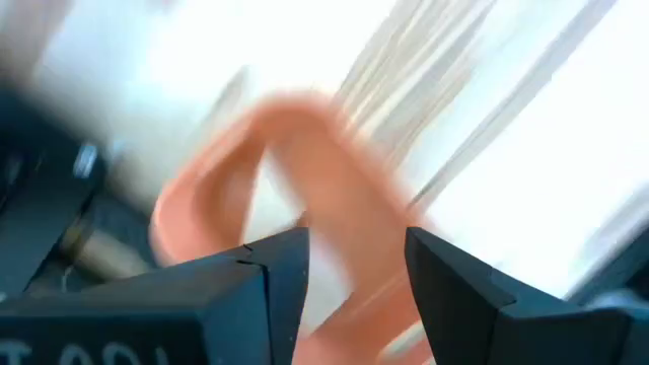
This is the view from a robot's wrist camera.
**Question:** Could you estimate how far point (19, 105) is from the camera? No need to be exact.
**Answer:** 17 cm

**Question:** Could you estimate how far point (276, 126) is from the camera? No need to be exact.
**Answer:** 20 cm

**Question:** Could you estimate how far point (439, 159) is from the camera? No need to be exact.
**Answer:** 22 cm

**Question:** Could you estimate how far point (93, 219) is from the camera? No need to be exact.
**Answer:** 19 cm

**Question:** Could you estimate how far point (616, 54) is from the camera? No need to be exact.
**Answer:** 21 cm

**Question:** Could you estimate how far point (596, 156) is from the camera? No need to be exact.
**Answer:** 22 cm

